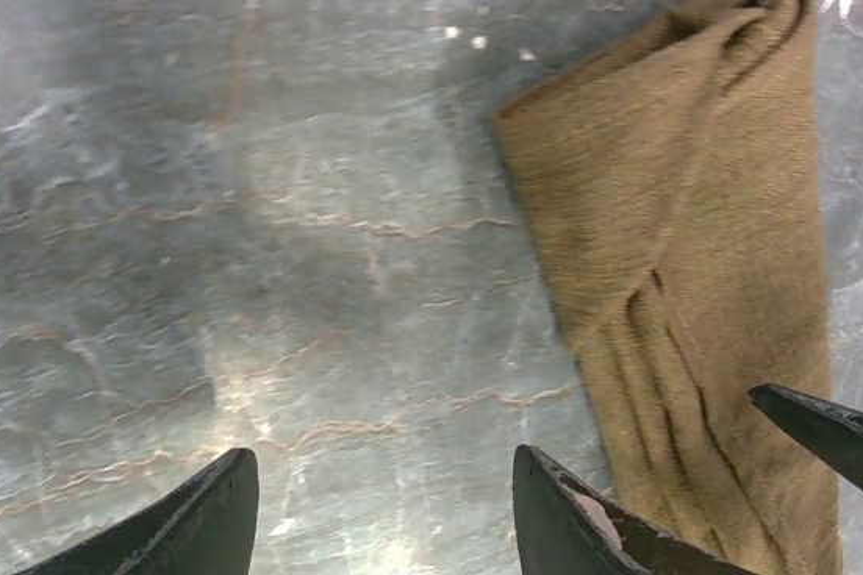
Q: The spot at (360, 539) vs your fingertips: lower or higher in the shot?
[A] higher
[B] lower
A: [B] lower
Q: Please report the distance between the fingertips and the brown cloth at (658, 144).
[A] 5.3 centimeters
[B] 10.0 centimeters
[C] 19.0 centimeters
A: [B] 10.0 centimeters
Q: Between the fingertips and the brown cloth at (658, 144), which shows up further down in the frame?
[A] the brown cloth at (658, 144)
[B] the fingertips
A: [B] the fingertips
